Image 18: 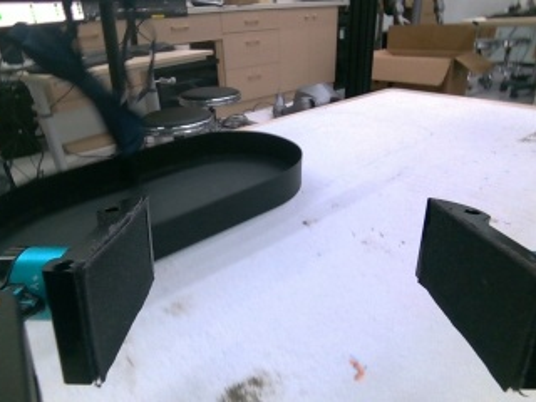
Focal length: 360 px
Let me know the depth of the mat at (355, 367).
0.6 feet
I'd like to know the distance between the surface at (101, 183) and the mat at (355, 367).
1.0 feet
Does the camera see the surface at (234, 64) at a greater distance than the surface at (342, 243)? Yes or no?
Yes
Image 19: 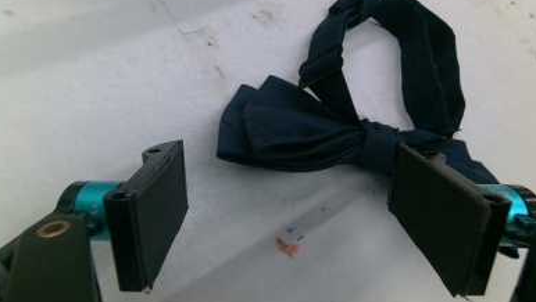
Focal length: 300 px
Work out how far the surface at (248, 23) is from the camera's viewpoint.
0.5 feet
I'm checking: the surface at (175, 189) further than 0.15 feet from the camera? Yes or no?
Yes
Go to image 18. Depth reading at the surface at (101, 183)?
1.2 feet
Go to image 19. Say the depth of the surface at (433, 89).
0.5 feet
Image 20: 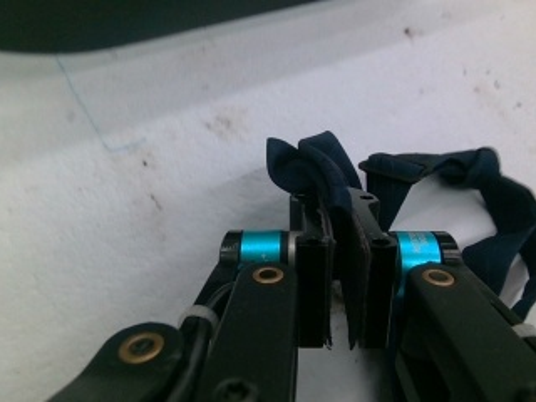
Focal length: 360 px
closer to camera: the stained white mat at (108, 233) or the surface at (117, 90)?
The stained white mat at (108, 233)
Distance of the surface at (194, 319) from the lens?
0.2 feet
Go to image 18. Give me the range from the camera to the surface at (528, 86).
11.1 feet
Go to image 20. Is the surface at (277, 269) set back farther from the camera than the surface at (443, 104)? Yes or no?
No
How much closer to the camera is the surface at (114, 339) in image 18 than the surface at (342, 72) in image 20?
0.3 feet
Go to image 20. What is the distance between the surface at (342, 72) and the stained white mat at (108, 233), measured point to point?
0.4 feet
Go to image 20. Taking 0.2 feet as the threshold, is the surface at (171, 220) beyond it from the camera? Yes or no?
Yes
